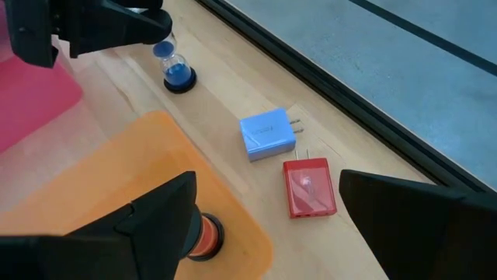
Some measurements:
Q: With pixel x increasing to the right, is the blue sand timer @ [172, 67]'s x-coordinate minus the image centre's x positive or negative? Format: JSON
A: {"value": "negative"}
Q: If this photo were flipped top-to-bottom, would the lavender plug block @ [268, 134] appear to the left or right of the blue sand timer @ [172, 67]? Format: JSON
A: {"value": "right"}
Q: If y coordinates were measured upward from the bottom edge of the photo, which of the lavender plug block @ [268, 134] or the blue sand timer @ [172, 67] would have the larger y? Format: JSON
A: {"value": "the blue sand timer"}
